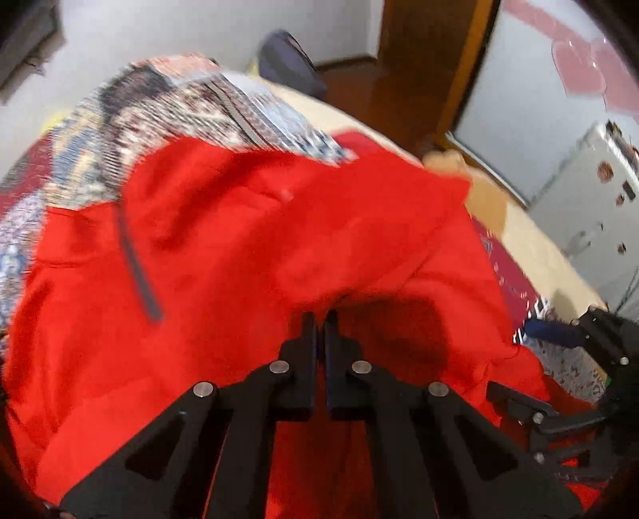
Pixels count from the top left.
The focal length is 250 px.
(1) Give the 3D distance separating the surface at (344, 192) and the surface at (266, 302). Give it in cm. Answer in JSON.
Solution: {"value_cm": 9.3}
(2) Is the surface at (344, 192) set back farther from the camera than the surface at (181, 68)? Answer in JSON.
Solution: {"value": false}
(3) what depth is the surface at (402, 79) at
Give it in cm. Answer in JSON.
Solution: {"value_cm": 134.8}
(4) depth check: the surface at (266, 302) vs the surface at (442, 396), which is farther
Answer in JSON.
Solution: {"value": "surface at (266, 302)"}
(5) is the surface at (458, 299) further away than 6.7 cm from cam
Answer in JSON.
Solution: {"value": true}
(6) Please determine how far apart the surface at (402, 79) and the surface at (181, 68) are. Give it in cm. Answer in JSON.
Solution: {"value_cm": 162.9}
